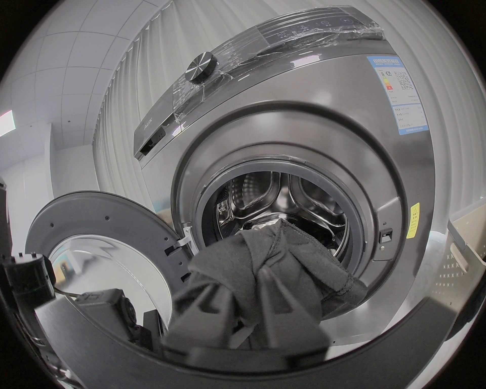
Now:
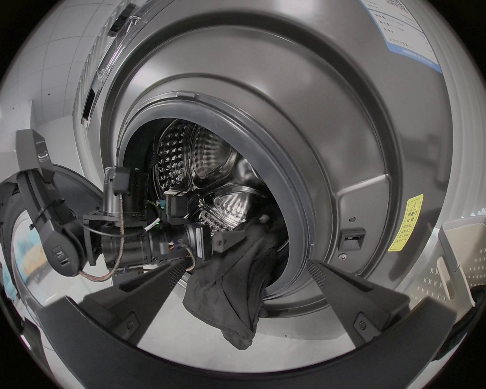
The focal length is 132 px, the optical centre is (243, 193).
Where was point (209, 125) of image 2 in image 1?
[313, 180]
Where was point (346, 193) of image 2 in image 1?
[381, 210]
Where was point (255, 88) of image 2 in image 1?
[337, 160]
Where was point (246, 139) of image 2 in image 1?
[334, 188]
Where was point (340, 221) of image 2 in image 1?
[379, 226]
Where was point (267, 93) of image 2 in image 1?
[344, 163]
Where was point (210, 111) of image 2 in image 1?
[314, 172]
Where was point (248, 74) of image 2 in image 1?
[334, 152]
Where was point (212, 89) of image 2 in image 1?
[312, 158]
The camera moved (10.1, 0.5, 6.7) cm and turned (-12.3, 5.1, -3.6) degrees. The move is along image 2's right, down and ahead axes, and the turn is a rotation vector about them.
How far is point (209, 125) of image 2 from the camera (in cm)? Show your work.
Same point in image 1: (313, 180)
Lens distortion: too large to triangulate
Estimated depth ≈ 8.8 cm
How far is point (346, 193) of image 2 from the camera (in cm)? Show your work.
Same point in image 1: (381, 210)
Lens distortion: too large to triangulate
Estimated depth ≈ 7.8 cm
